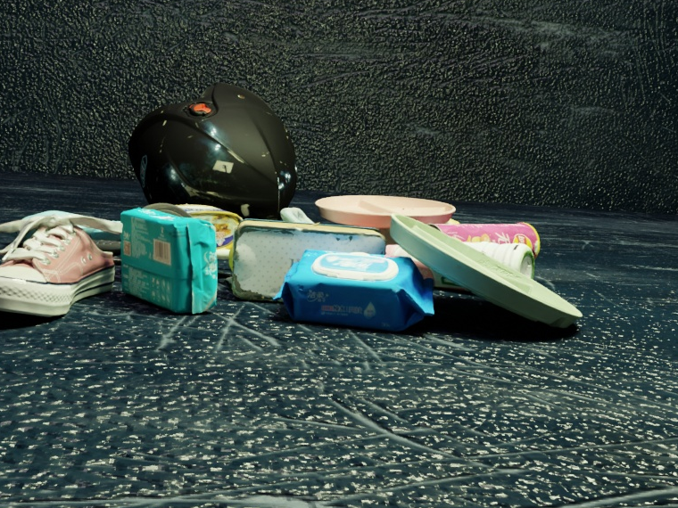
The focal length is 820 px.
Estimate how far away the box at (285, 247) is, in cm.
91.0
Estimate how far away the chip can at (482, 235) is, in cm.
128.0
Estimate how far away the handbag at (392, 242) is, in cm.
142.6
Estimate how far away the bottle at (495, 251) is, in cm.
106.6
